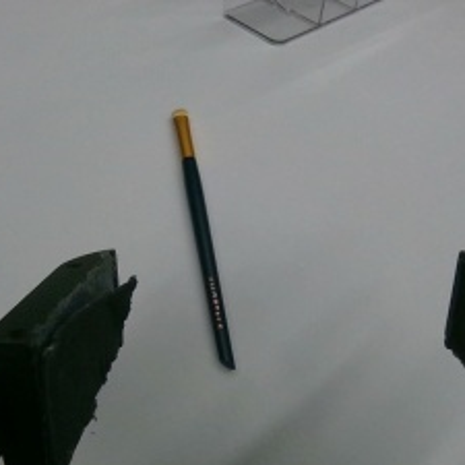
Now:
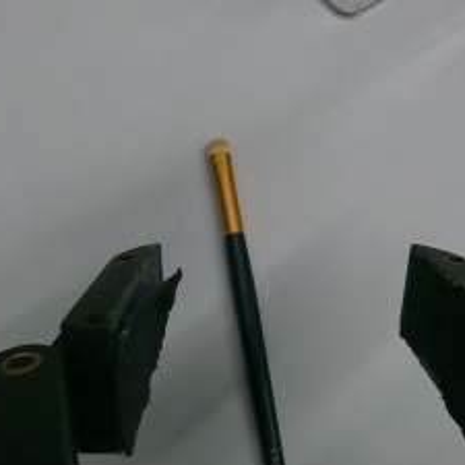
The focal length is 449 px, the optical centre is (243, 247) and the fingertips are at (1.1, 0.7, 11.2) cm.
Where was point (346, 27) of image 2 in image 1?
[277, 51]
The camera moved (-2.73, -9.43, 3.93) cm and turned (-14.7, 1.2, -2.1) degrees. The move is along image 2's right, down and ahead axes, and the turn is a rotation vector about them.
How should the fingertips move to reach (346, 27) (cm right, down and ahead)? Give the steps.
In image 1: (277, 51)
Lens distortion: small
Without the rotation = (277, 51) rotated by (14.7, -1.2, 2.1) degrees = (283, -105)
Disparity in y = -105 - 27 = -132 px
Pixels from centre = -105 - 247 = -352 px
Depth = (focal length × move down - pixels from centre × move ahead) / disparity = (449 × (-9.43) - (-352) × 3.93) / (-132) = (-4234.07 - (-1383.36)) / (-132) = -2850.71 / (-132) = 21.6 cm
Right of the camera = (x - centre x) × depth / focal length = (346 - 243) × 21.6 / 449 = 5.0 cm
Down from the camera = (y - centre y) × depth / focal length = (27 - 247) × 21.6 / 449 = -10.6 cm
From the fingertips = (right, down, depth) - fingertips = (5.0, -10.6, 21.6) - (1.1, 0.7, 11.2) = (3.9, -11.3, 10.4) cm
Between the fingers? no
